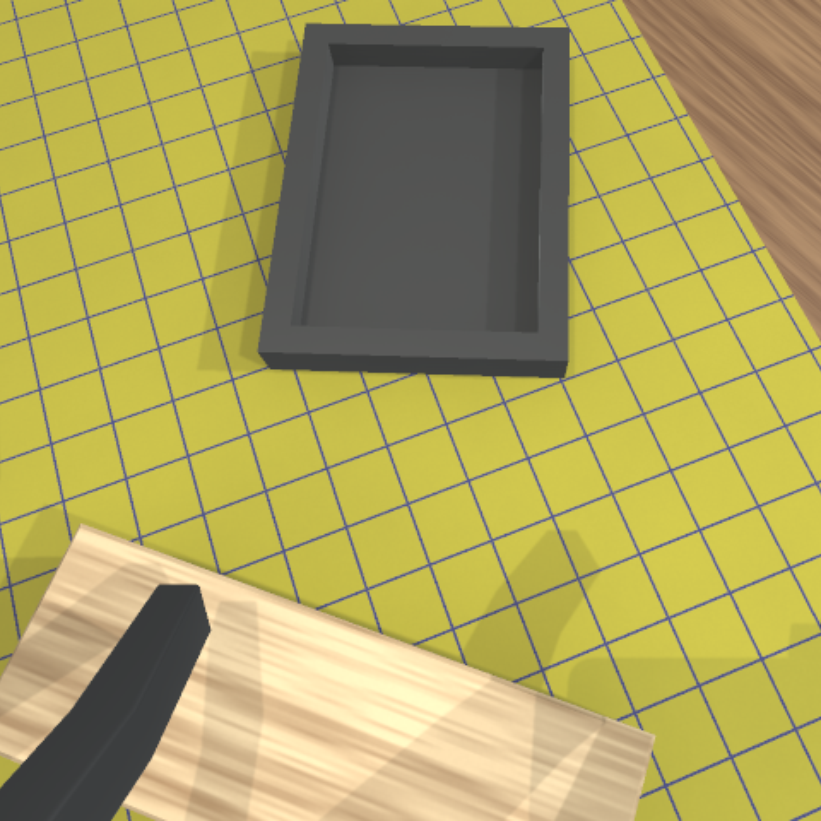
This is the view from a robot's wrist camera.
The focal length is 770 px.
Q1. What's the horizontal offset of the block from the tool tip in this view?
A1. 0.034 meters left

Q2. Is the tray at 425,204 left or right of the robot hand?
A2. left

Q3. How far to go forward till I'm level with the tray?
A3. 0.112 meters

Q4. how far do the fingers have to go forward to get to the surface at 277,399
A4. 0.075 meters

